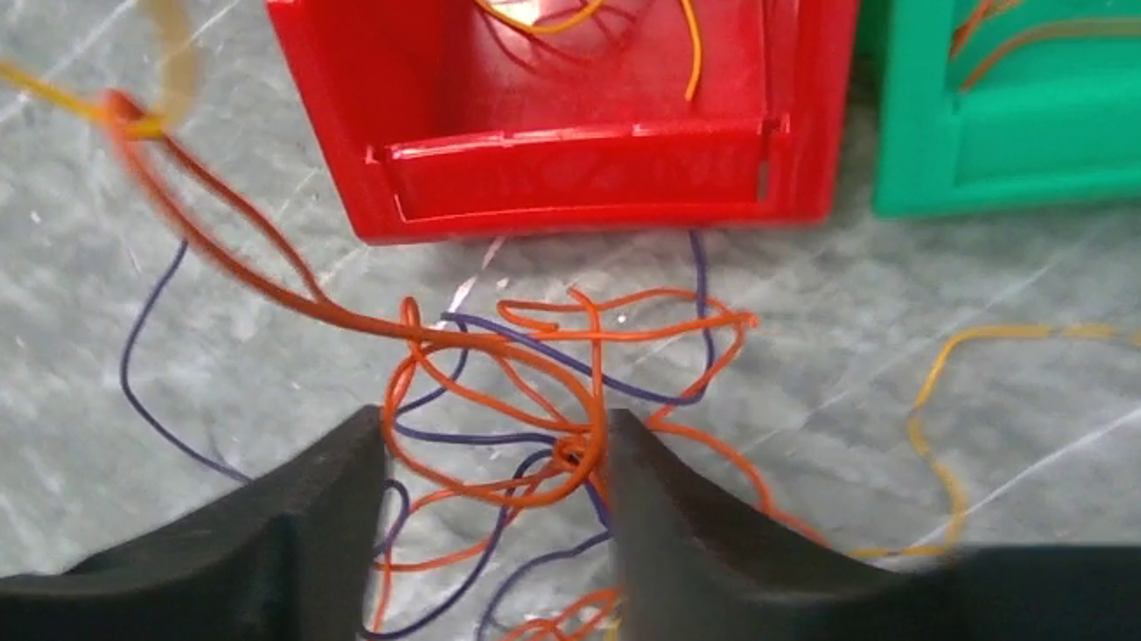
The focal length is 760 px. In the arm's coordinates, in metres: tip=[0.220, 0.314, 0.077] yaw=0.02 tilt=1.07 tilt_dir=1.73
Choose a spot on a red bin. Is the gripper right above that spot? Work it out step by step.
Red bin: at (573, 175)
Going straight down, the gripper lands at: (564, 436)
Offset right in the picture ≈ 0.011 m
Offset up in the picture ≈ 0.061 m
Picture right, in the arm's axes = (cos(yaw), sin(yaw)) = (cos(0.02), sin(0.02)) = (1.000, 0.020)
Picture up, in the arm's axes = (-sin(yaw), cos(yaw)) = (-0.020, 1.000)
Move = offset right × picture right + offset up × picture up = 0.011 × (1.000, 0.020) + 0.061 × (-0.020, 1.000) = (0.010, 0.061) m
New position = tip + move = (0.220, 0.314) + (0.010, 0.061) = (0.230, 0.375) m
Distance to move = √(0.010² + 0.061²) = 0.062 m
Lined up (within 0.02 m)? 0.062 ≥ 0.02, so no
